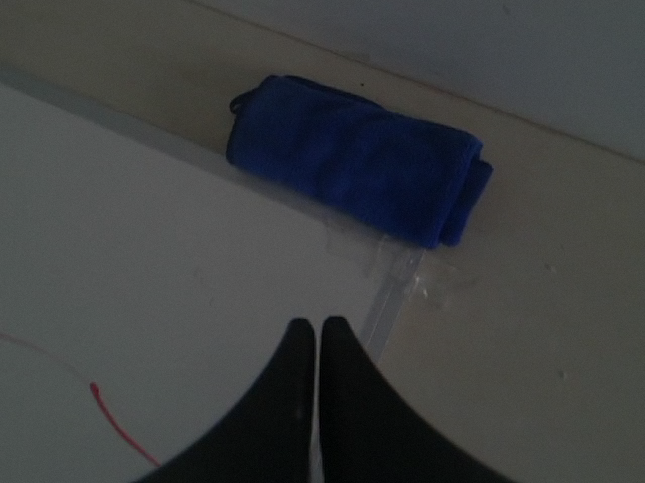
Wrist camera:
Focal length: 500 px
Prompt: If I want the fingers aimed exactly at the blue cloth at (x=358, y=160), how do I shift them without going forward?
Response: right: 0.9 inches, up: 0.2 inches

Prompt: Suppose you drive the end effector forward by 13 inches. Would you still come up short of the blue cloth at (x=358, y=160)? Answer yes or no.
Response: no

